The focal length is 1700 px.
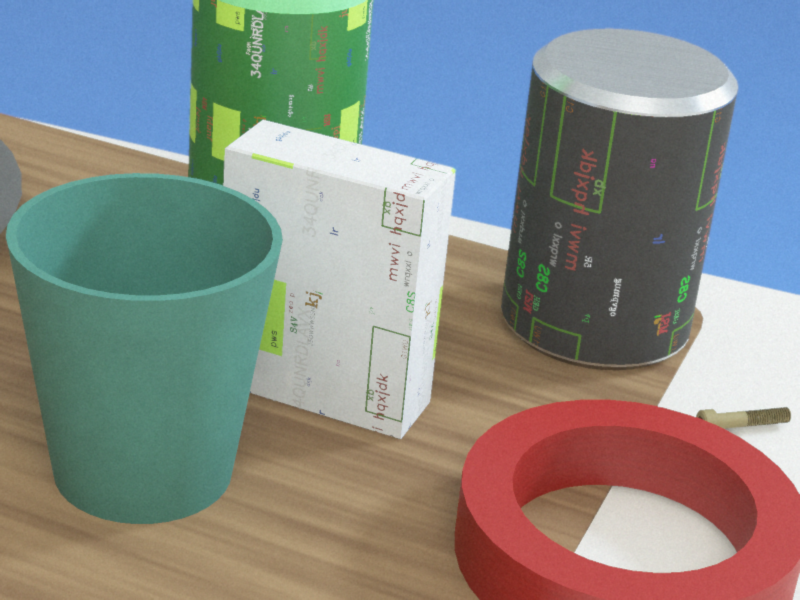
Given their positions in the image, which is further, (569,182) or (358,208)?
(569,182)

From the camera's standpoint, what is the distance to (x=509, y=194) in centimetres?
217.4

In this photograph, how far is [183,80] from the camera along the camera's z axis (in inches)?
94.83

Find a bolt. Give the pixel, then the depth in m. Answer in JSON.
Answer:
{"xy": [746, 417], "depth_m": 0.607}

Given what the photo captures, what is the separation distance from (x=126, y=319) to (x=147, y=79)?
6.448 ft

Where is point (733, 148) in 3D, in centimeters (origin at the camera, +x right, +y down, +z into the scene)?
(46.4, -21.1, 236.2)

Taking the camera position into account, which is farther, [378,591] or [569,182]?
[569,182]

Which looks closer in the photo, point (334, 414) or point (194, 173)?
point (334, 414)

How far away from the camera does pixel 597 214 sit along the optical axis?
60.1 cm

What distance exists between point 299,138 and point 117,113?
1767 mm

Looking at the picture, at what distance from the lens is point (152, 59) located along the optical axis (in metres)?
2.467

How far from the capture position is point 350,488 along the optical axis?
557 millimetres

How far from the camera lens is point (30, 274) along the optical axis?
0.488m

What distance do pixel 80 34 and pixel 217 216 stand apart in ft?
6.753

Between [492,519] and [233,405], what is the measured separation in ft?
0.285

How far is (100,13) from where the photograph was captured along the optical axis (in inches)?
102.74

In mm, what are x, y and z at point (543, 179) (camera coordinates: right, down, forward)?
(51, -43, 610)

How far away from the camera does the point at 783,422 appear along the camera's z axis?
24.10 inches

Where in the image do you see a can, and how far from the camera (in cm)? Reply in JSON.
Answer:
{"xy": [615, 196], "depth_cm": 59.6}
